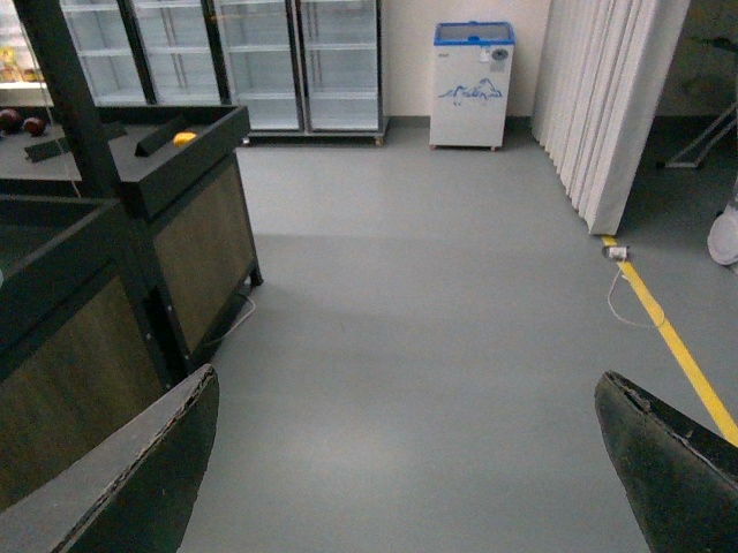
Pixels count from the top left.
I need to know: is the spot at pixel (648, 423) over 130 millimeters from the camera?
No
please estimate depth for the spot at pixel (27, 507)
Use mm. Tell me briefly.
About 60 millimeters.
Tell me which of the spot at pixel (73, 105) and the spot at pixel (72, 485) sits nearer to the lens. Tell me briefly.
The spot at pixel (72, 485) is closer.
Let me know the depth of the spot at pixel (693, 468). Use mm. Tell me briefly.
It's about 73 millimeters away.
